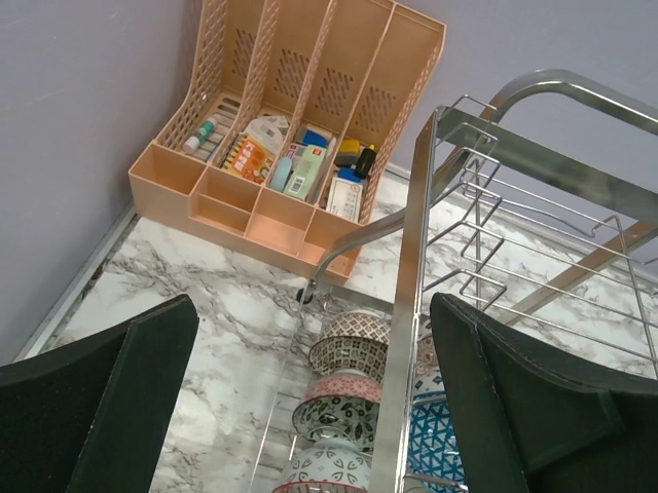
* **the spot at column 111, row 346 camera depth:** 10 cm.
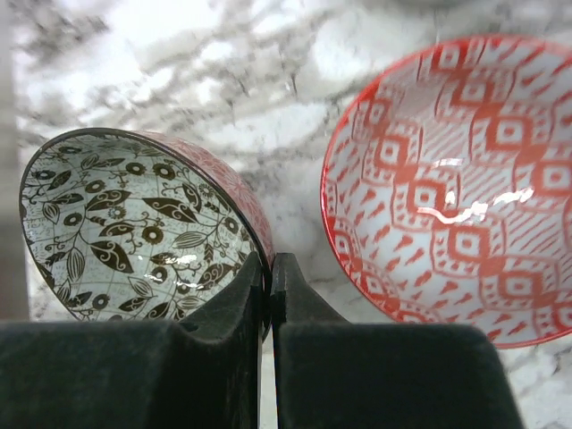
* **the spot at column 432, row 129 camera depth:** 17 cm.
